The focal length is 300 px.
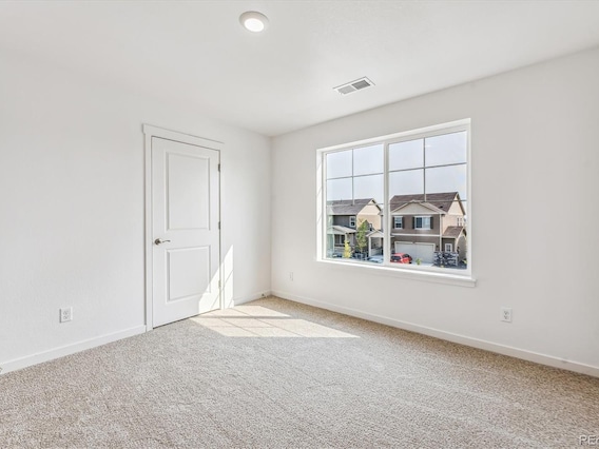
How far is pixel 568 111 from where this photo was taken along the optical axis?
2.24m

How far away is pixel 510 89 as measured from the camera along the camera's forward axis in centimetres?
250

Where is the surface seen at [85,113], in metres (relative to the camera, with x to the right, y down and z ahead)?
(-1.93, -1.01, 2.82)

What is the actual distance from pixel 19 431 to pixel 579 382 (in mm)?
3568

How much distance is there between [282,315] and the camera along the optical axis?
368cm

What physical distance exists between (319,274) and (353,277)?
549mm

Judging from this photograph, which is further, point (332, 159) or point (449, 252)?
point (332, 159)

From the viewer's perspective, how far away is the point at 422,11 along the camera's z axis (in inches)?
72.6

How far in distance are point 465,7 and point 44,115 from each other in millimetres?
3260

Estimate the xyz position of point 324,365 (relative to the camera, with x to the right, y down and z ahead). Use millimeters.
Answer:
(207, 1143, 2441)

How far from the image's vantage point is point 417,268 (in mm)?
3211

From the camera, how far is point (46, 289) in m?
2.60

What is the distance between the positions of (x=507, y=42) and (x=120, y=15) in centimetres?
264

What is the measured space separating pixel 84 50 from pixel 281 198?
271 cm

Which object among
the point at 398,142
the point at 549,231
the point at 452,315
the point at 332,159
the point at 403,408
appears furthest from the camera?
the point at 332,159

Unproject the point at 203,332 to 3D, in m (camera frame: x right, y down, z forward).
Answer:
(-1.00, 1.13, 3.19)

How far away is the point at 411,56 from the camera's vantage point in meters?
2.33

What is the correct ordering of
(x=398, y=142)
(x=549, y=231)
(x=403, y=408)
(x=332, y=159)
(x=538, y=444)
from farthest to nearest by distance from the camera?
1. (x=332, y=159)
2. (x=398, y=142)
3. (x=549, y=231)
4. (x=403, y=408)
5. (x=538, y=444)

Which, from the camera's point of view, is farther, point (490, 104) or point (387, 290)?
point (387, 290)

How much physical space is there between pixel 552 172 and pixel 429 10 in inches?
62.0

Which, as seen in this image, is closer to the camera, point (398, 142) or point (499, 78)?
point (499, 78)

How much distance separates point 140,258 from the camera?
3.20 m

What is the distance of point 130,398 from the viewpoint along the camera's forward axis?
2023mm
